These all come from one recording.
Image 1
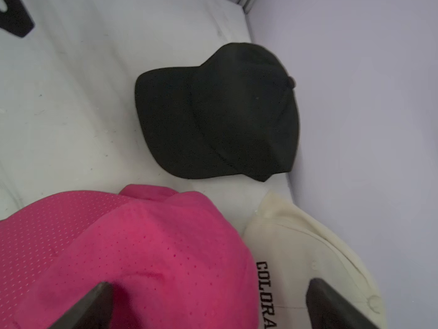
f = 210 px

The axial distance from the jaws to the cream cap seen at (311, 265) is 0.099 m.
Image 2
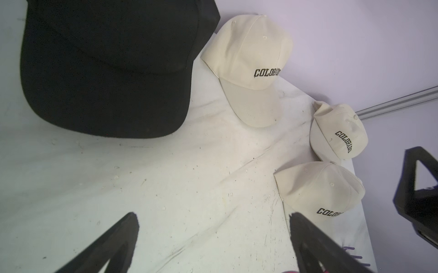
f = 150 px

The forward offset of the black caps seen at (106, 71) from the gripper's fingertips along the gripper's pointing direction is 0.123 m.
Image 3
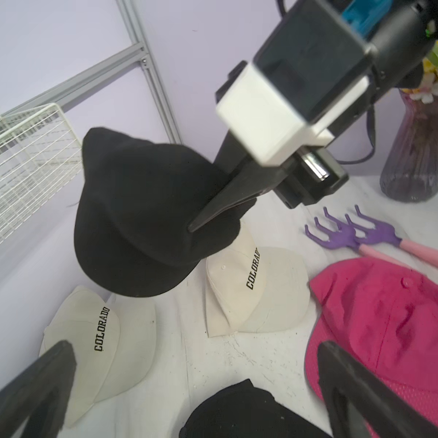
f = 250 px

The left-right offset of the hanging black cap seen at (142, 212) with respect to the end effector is 0.043 m left.
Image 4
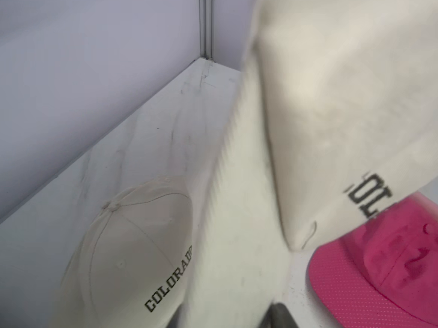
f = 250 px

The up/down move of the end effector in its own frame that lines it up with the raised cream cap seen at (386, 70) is 0.081 m up.
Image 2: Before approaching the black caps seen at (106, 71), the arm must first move 0.123 m left and 0.070 m up.
